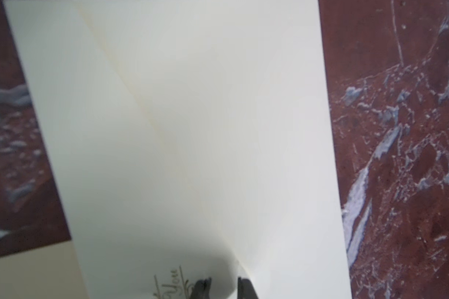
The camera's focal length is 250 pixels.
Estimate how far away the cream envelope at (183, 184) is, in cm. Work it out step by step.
True size ~ 11.3 cm
Edges: (60, 198), (335, 167)
Size in pixels = sqrt((335 - 60)**2 + (198 - 167)**2) = 277 px
Depth = focal length * true size / size in pixels = 250 * 11.3 / 277 = 10.2 cm
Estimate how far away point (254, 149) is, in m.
0.103
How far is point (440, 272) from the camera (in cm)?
14.9
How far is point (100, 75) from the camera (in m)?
0.083
